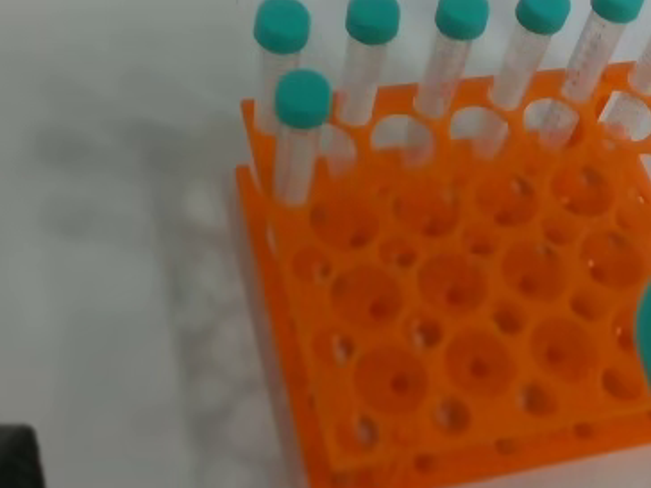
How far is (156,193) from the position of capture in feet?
1.681

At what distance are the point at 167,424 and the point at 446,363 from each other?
0.388 ft

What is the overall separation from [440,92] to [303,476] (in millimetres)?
176

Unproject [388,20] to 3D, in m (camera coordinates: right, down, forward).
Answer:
(0.025, -0.088, 0.427)

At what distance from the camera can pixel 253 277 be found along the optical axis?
0.496m

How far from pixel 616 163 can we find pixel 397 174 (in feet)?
0.359

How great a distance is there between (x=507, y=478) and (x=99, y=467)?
0.168 meters

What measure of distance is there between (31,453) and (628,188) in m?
0.429

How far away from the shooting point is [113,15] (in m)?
0.570

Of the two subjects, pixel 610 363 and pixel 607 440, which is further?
pixel 607 440

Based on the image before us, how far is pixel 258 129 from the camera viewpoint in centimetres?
46.6

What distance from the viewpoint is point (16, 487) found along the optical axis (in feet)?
0.376

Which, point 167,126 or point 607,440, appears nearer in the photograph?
point 607,440

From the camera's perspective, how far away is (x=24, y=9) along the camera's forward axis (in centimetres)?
56.2

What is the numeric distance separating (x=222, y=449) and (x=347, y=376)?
72mm

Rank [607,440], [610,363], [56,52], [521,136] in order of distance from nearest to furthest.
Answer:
[610,363], [607,440], [521,136], [56,52]

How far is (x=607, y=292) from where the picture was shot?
0.453m

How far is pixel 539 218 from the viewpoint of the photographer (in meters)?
0.482

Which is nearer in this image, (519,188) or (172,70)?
(519,188)

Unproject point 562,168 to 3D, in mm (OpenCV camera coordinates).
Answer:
(112, -35, 506)

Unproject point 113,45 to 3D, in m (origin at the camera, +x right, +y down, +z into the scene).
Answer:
(-0.107, -0.101, 0.558)

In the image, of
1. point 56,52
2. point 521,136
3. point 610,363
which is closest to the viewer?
point 610,363

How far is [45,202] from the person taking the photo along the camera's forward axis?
1.645 feet
